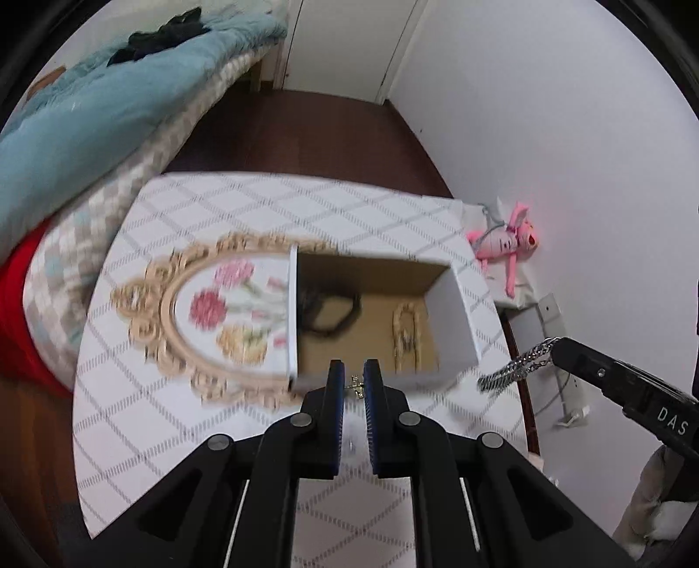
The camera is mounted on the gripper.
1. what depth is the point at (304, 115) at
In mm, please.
1415 millimetres
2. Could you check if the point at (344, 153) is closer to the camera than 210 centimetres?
yes
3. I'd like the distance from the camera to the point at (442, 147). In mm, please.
1223 millimetres
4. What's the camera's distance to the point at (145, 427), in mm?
178 millimetres
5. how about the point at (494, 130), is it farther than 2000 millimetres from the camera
no
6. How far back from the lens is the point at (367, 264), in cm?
27.0 centimetres
